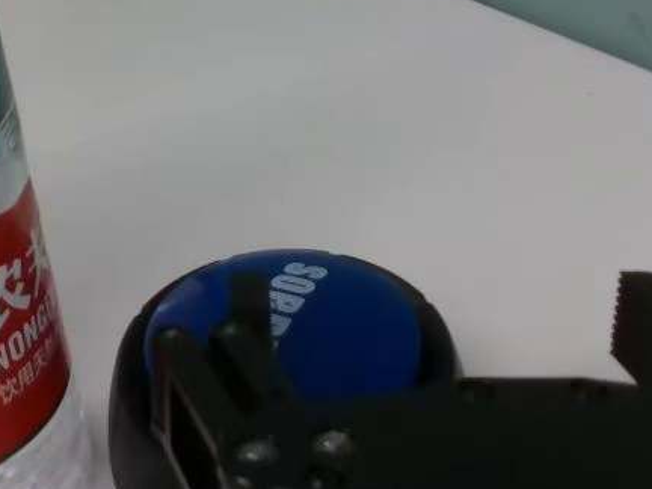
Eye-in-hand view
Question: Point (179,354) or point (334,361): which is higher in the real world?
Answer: Point (179,354)

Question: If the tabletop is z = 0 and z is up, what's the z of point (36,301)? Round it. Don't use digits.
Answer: Six centimetres

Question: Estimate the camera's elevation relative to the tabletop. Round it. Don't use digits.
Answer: Eighteen centimetres

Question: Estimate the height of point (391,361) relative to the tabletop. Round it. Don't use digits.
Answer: Three centimetres

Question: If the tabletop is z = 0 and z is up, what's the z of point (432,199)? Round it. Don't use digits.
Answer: Zero centimetres

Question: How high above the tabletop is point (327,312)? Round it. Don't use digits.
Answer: Four centimetres

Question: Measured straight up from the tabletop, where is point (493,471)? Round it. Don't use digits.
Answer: Nine centimetres

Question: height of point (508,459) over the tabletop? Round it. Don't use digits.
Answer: Nine centimetres

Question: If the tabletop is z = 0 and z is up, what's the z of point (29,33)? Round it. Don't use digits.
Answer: Zero centimetres

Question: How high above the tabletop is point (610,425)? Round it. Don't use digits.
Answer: Nine centimetres

